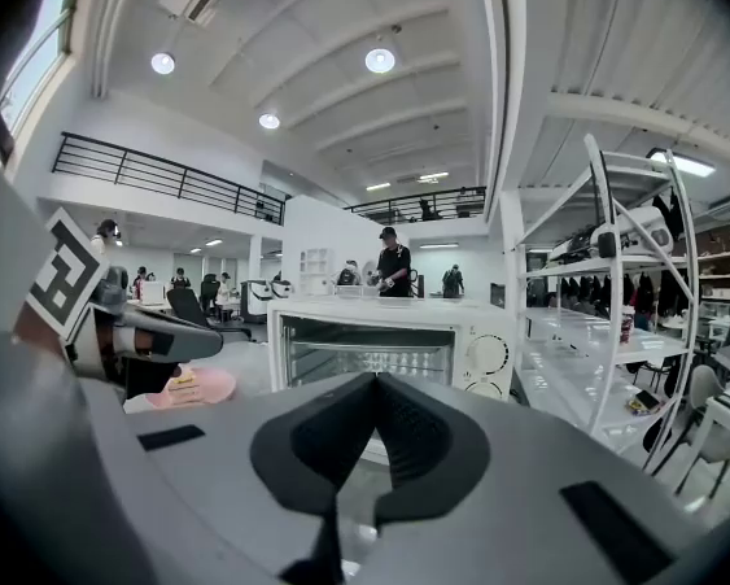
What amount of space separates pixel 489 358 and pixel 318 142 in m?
7.707

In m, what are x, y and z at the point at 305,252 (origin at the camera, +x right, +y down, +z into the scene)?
(-1.536, -1.015, 4.874)

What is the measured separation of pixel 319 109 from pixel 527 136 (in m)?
5.689

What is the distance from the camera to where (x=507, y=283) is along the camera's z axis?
7.506 ft

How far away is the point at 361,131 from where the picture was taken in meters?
4.953

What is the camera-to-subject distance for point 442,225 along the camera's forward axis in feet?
15.105

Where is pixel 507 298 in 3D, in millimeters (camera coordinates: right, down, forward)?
(1948, 118, 2308)

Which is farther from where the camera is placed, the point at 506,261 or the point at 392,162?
the point at 392,162

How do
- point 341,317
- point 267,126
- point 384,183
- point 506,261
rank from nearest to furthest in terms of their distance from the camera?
point 341,317
point 506,261
point 267,126
point 384,183

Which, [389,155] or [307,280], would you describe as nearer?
[307,280]

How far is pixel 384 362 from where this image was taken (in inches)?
21.06

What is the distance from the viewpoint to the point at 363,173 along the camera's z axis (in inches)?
282.84

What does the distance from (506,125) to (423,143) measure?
205.65 inches

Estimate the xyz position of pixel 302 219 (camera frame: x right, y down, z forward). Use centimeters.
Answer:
(-169.6, -193.1, 497.1)

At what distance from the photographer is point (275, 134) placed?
15.755 feet

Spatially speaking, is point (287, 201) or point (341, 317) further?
point (287, 201)

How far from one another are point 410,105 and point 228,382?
6.454 meters

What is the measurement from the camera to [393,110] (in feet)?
13.588

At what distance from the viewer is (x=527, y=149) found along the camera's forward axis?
121.1 cm

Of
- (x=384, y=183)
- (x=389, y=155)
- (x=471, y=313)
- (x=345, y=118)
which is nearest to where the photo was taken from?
(x=471, y=313)

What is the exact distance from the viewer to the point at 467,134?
4.437m

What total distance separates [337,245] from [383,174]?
4.810 metres

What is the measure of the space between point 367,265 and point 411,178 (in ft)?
16.170
